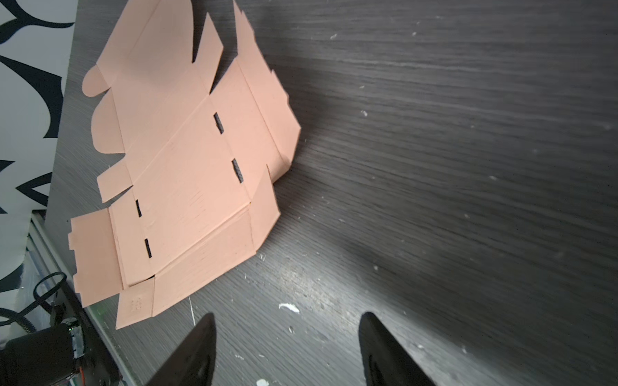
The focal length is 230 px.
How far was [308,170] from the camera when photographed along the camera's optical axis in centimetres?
15.5

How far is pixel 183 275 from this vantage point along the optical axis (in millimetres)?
198

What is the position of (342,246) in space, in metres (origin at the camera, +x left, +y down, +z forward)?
(-0.019, 0.031, 0.144)

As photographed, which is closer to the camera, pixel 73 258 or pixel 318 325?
pixel 318 325

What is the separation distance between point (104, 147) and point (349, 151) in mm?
312

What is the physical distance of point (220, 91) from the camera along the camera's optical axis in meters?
0.19

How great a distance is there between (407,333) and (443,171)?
8.1 centimetres

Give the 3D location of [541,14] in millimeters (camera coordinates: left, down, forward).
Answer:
(-99, -72, 108)

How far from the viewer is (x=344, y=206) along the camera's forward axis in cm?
14.4

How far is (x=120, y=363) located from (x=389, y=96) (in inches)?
14.74

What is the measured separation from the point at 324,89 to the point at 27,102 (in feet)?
1.89

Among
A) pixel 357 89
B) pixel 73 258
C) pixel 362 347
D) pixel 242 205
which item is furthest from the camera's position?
pixel 73 258

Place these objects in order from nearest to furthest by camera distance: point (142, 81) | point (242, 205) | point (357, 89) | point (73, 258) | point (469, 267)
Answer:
point (469, 267)
point (357, 89)
point (242, 205)
point (142, 81)
point (73, 258)

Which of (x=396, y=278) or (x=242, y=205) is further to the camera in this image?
(x=242, y=205)

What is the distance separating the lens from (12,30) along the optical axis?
1.118 feet

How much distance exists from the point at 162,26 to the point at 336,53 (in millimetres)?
214

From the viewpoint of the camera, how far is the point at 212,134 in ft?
0.64

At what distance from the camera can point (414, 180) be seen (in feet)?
0.42

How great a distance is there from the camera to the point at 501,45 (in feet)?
0.37

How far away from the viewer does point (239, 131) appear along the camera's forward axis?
0.598ft

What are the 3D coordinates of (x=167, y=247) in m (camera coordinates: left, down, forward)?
(0.140, 0.051, 0.218)

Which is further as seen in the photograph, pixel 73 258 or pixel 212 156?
pixel 73 258

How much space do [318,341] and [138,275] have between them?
0.21 metres
